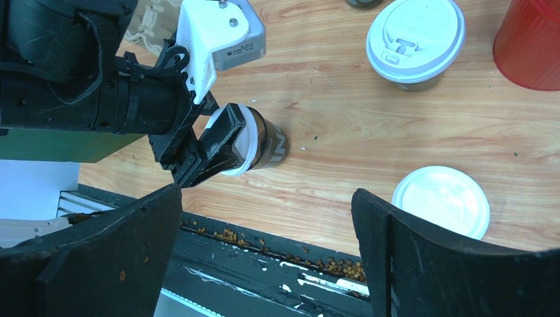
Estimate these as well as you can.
**Left of the end effector or right of it, where's the round white plastic lid seen at (x=245, y=143)?**
Left, that's it.

**how far do I still have to push forward to be even with the round white plastic lid seen at (x=245, y=143)**
13.8 cm from the fingertips.

